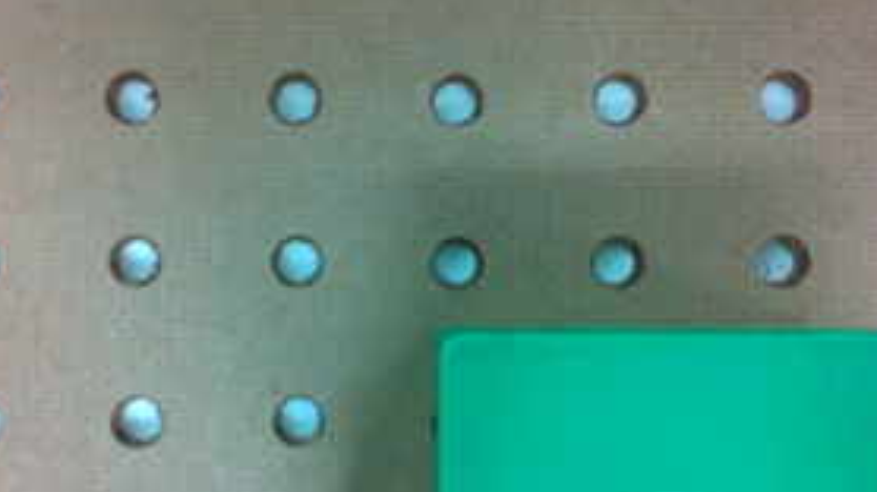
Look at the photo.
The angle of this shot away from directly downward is 3 degrees.
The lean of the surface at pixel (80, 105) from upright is 90 degrees.
